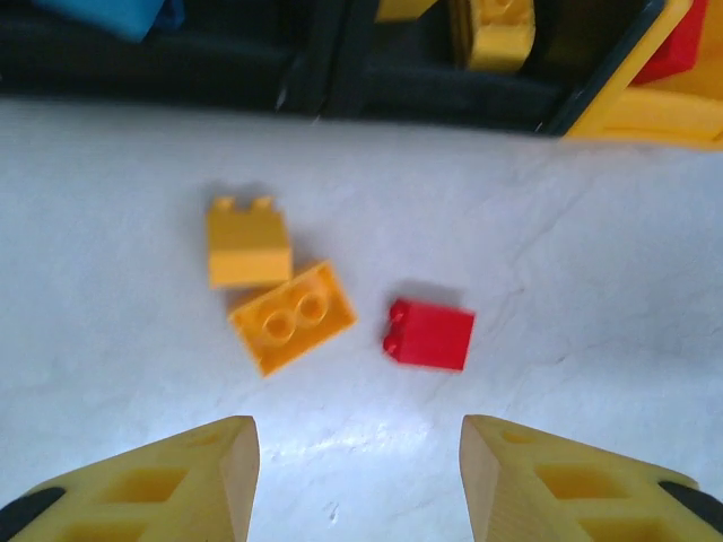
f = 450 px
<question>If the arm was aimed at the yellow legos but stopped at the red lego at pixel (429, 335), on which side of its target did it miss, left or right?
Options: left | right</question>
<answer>right</answer>
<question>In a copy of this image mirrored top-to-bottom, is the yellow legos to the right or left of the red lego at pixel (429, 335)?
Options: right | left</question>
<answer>left</answer>
